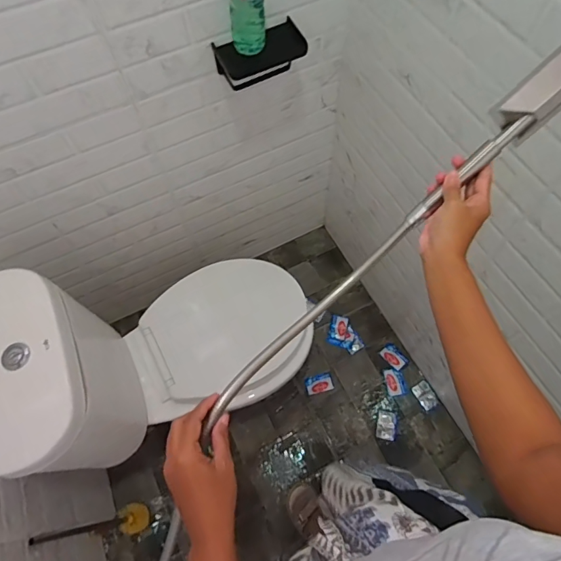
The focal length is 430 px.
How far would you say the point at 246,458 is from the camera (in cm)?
132.5

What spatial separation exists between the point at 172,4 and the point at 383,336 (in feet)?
3.797

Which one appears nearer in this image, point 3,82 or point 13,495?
point 3,82

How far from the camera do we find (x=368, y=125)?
1037 mm

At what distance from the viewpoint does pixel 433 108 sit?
0.809 meters

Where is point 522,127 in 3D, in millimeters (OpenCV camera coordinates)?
(266, -168, 462)

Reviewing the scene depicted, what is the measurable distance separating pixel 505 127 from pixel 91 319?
2.997 ft

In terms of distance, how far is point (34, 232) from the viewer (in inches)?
40.76

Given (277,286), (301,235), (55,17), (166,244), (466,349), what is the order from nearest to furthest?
(466,349) → (55,17) → (277,286) → (166,244) → (301,235)

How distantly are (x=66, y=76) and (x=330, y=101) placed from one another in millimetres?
638

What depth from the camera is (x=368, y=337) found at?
4.909 ft

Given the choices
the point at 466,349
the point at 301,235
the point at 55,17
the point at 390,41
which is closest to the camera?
the point at 466,349

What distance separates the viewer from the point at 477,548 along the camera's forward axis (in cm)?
26.3

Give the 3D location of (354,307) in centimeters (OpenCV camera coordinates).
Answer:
(27.0, 9.6, 154.5)

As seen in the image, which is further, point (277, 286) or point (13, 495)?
point (277, 286)

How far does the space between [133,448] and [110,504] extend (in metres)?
0.449

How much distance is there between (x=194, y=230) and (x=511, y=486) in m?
1.095

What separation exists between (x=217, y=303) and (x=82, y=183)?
0.437 meters

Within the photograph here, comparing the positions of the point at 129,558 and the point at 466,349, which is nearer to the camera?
the point at 466,349

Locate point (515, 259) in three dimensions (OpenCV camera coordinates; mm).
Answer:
(438, -40, 788)

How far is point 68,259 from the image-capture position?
1.179m

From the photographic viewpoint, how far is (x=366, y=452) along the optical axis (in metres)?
1.344

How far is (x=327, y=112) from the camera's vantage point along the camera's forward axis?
1.161 m
